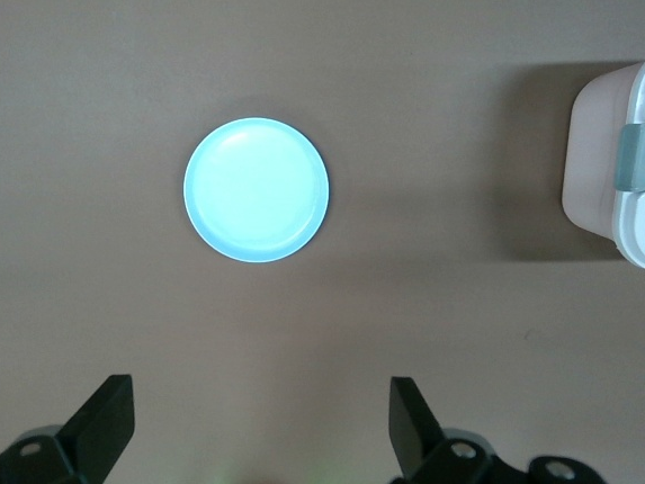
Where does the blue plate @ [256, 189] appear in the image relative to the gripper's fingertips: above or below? above
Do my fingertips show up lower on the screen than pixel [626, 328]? yes
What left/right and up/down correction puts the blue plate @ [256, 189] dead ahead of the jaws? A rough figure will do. left 1 in and up 3 in
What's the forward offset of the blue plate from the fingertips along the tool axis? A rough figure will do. 16 in
